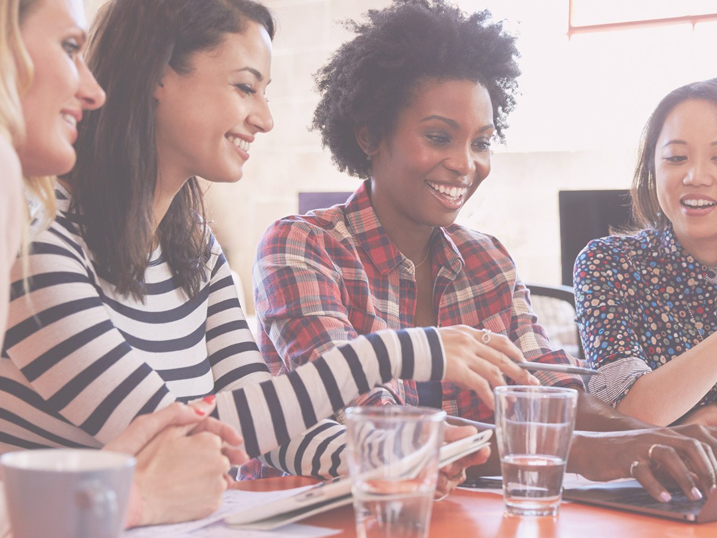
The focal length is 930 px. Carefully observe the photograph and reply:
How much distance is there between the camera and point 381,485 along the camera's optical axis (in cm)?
68

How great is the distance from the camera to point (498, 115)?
183 cm

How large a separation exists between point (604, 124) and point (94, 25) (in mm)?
2969

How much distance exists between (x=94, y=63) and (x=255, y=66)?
216 millimetres

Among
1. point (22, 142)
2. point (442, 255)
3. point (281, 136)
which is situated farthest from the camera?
point (281, 136)

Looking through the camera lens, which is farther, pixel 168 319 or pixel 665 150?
pixel 665 150

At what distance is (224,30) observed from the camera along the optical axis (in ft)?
4.18

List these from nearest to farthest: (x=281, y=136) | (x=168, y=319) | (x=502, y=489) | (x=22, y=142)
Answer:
(x=22, y=142)
(x=502, y=489)
(x=168, y=319)
(x=281, y=136)

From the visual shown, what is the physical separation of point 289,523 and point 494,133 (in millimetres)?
1176

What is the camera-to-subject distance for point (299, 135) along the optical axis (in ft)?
14.6

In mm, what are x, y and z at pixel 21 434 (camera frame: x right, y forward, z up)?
(-368, 1045, -181)

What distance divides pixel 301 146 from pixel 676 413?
3.16 metres

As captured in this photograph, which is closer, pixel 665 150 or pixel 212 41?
pixel 212 41

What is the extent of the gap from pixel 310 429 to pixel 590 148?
3060 millimetres

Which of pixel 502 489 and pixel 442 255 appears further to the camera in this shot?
pixel 442 255

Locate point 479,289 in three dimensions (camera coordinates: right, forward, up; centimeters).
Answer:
(21, 159, -4)

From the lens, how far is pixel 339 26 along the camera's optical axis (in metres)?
4.34

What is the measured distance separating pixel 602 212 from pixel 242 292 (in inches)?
87.7

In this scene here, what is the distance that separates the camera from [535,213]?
399 cm

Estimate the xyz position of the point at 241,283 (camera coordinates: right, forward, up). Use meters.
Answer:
(-0.56, 4.48, -0.07)

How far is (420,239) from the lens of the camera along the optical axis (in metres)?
1.62

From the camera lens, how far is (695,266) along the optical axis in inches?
67.8

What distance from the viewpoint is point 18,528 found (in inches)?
22.1
